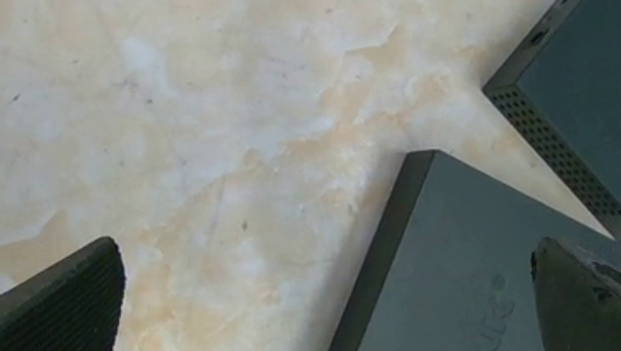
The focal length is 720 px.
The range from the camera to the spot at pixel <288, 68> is 10.8 inches.
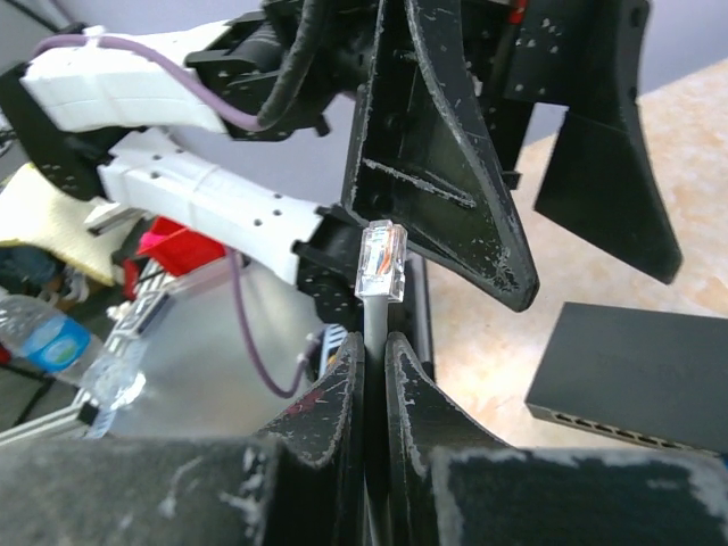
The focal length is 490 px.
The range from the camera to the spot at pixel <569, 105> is 8.6 inches.
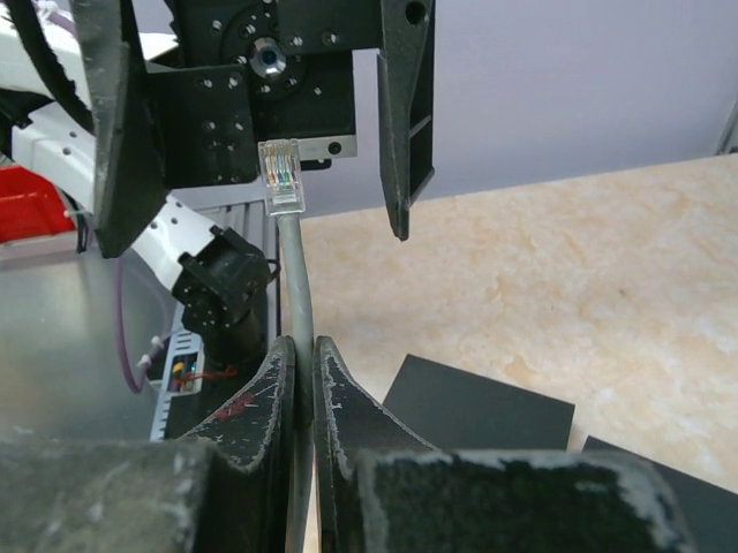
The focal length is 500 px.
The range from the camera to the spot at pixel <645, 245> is 25.5 inches.
